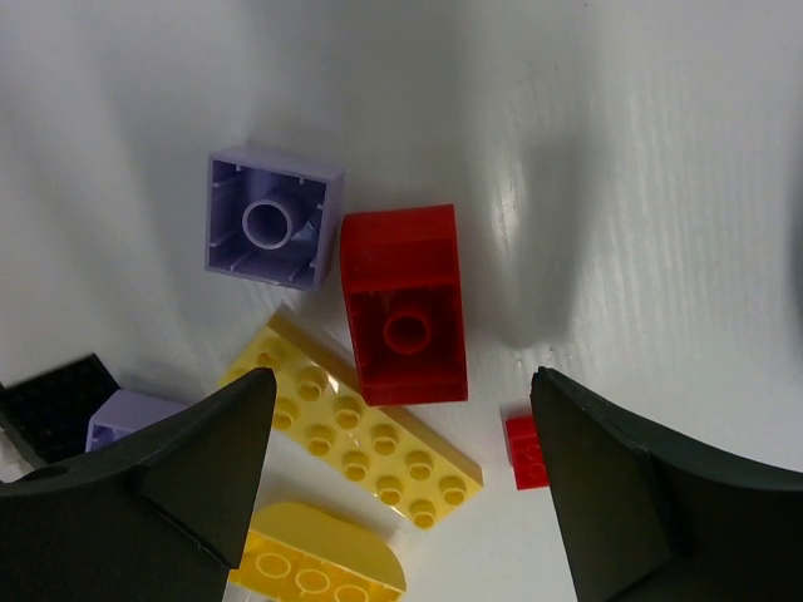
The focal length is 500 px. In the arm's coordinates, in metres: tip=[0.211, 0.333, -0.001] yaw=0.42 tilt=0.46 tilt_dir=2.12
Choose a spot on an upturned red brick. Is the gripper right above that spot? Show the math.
Upturned red brick: at (405, 307)
Going straight down, the gripper lands at: (401, 378)
Error right in the image ≈ 0.001 m
Error up in the image ≈ 0.025 m
Image right, in the arm's axes = (cos(yaw), sin(yaw)) = (cos(0.42), sin(0.42)) = (0.913, 0.408)
Image up, in the arm's axes = (-sin(yaw), cos(yaw)) = (-0.408, 0.913)
Move = error right · image right + error up · image up = 0.001 · (0.913, 0.408) + 0.025 · (-0.408, 0.913) = (-0.009, 0.023) m
New position = tip + move = (0.211, 0.333) + (-0.009, 0.023) = (0.202, 0.356) m
Distance to move = √((-0.009)² + 0.023²) = 0.025 m
Lined up (within 0.02 m)? 0.025 ≥ 0.02, so no
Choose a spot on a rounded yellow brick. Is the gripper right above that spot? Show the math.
Rounded yellow brick: at (321, 562)
Going straight down, the gripper lands at: (401, 378)
Error right in the image ≈ -0.030 m
Error up in the image ≈ -0.077 m
Image right, in the arm's axes = (cos(yaw), sin(yaw)) = (cos(0.42), sin(0.42)) = (0.913, 0.408)
Image up, in the arm's axes = (-sin(yaw), cos(yaw)) = (-0.408, 0.913)
Move = error right · image right + error up · image up = -0.030 · (0.913, 0.408) + (-0.077) · (-0.408, 0.913) = (0.004, -0.083) m
New position = tip + move = (0.211, 0.333) + (0.004, -0.083) = (0.215, 0.250) m
Distance to move = √(0.004² + (-0.083)²) = 0.083 m
Lined up (within 0.02 m)? 0.083 ≥ 0.02, so no
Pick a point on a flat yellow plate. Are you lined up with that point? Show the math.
Flat yellow plate: at (351, 438)
Going straight down, the gripper lands at: (401, 378)
Error right in the image ≈ -0.018 m
Error up in the image ≈ -0.029 m
Image right, in the arm's axes = (cos(yaw), sin(yaw)) = (cos(0.42), sin(0.42)) = (0.913, 0.408)
Image up, in the arm's axes = (-sin(yaw), cos(yaw)) = (-0.408, 0.913)
Move = error right · image right + error up · image up = -0.018 · (0.913, 0.408) + (-0.029) · (-0.408, 0.913) = (-0.005, -0.034) m
New position = tip + move = (0.211, 0.333) + (-0.005, -0.034) = (0.206, 0.299) m
Distance to move = √((-0.005)² + (-0.034)²) = 0.034 m
Lined up (within 0.02 m)? 0.034 ≥ 0.02, so no
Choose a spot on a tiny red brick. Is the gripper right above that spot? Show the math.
Tiny red brick: at (526, 450)
Going straight down, the gripper lands at: (401, 378)
Error right in the image ≈ 0.042 m
Error up in the image ≈ -0.032 m
Image right, in the arm's axes = (cos(yaw), sin(yaw)) = (cos(0.42), sin(0.42)) = (0.913, 0.408)
Image up, in the arm's axes = (-sin(yaw), cos(yaw)) = (-0.408, 0.913)
Move = error right · image right + error up · image up = 0.042 · (0.913, 0.408) + (-0.032) · (-0.408, 0.913) = (0.051, -0.012) m
New position = tip + move = (0.211, 0.333) + (0.051, -0.012) = (0.262, 0.321) m
Distance to move = √(0.051² + (-0.012)²) = 0.052 m
Lined up (within 0.02 m)? 0.052 ≥ 0.02, so no
